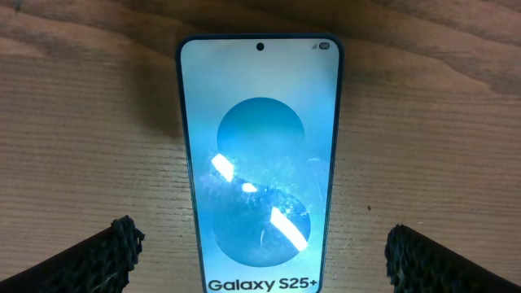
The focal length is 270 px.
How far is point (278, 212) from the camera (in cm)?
14.6
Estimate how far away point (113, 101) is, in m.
0.129
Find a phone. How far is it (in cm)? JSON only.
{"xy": [259, 80], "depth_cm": 12.1}
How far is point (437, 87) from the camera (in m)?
0.136
